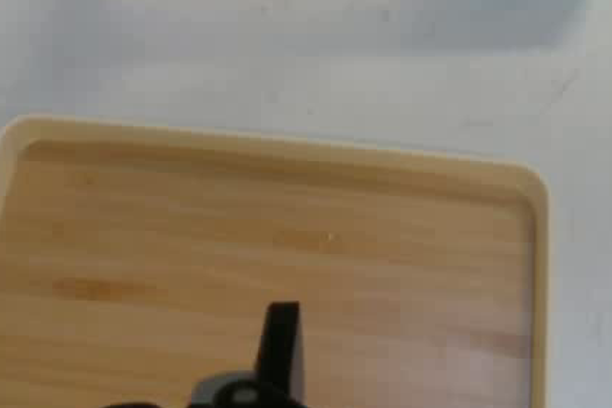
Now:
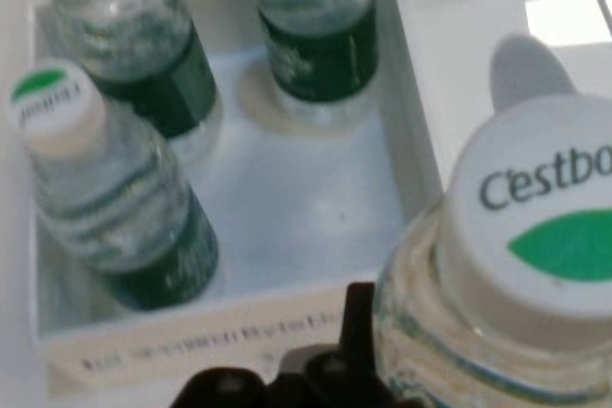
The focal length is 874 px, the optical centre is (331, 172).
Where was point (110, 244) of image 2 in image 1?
out of view
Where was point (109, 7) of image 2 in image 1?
out of view
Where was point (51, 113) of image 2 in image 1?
out of view
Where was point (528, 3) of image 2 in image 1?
out of view
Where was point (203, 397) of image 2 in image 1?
on the gripper
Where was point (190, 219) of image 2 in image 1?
out of view
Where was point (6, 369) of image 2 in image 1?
out of view
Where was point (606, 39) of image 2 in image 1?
out of view
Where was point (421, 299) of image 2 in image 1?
out of view
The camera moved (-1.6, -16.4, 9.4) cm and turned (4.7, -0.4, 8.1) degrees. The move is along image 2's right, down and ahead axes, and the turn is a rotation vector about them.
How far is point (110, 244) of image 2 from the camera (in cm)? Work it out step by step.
Same point in image 1: out of view, so can't triangulate
Depth ≈ 36.3 cm
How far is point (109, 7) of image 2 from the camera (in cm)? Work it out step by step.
Same point in image 1: out of view, so can't triangulate
Depth ≈ 38.9 cm
